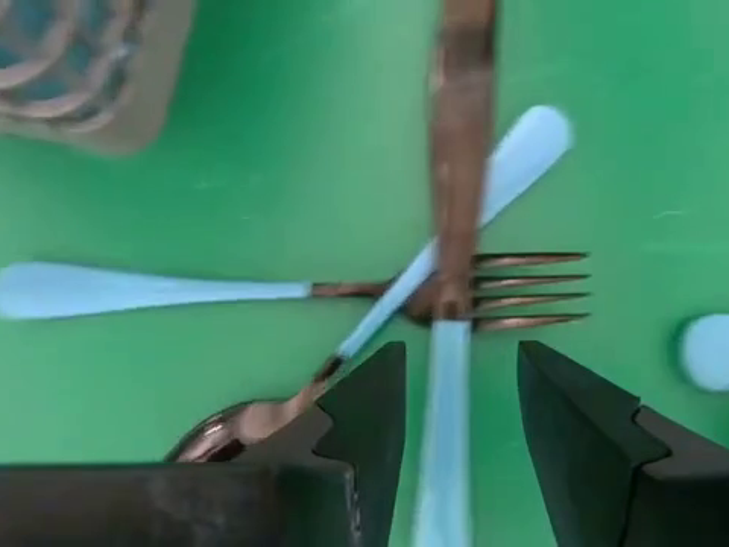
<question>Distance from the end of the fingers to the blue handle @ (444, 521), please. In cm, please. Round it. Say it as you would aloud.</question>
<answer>Five centimetres.</answer>
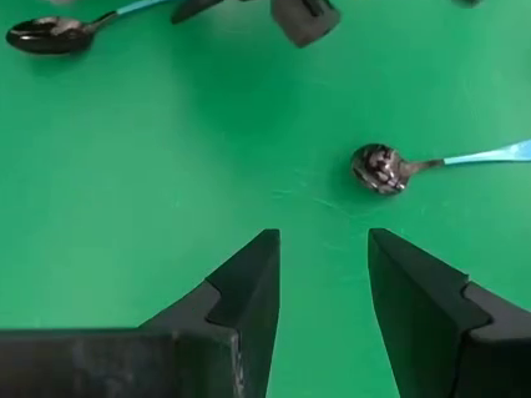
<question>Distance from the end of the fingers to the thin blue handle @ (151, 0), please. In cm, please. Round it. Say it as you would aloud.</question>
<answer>Twenty-nine centimetres.</answer>
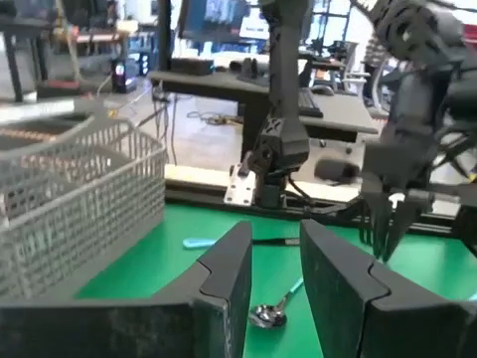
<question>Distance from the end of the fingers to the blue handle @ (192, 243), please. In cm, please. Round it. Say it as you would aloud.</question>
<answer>Forty-one centimetres.</answer>
